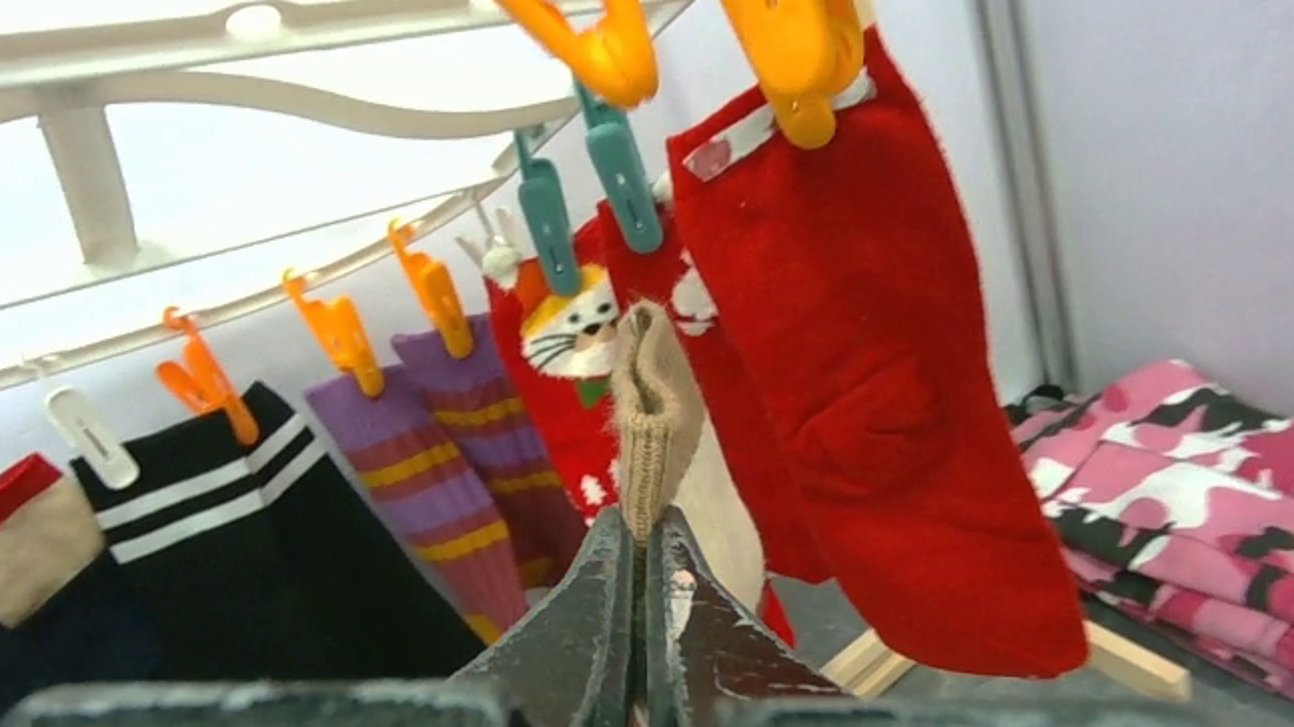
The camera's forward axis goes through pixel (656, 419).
> xyz of the red socks relative to the camera, in mm, axes x forward, y left, z up.
(258, -65, 13)
> Identify the beige sock and give its position relative to the camera as x, y, z in mm, using the axes x forward, y left, z up.
(128, 0, 2)
